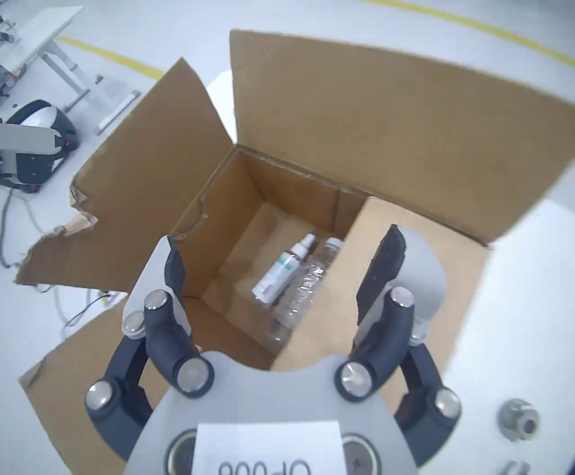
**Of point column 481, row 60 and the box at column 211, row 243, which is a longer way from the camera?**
point column 481, row 60

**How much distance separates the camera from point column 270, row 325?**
35.1 cm

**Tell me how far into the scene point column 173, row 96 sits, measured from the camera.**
18.8 cm

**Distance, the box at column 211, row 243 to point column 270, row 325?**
16.3 cm

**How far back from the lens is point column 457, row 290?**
17.5 cm

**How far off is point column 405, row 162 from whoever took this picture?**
17.6 cm

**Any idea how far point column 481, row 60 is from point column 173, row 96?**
191.8 cm

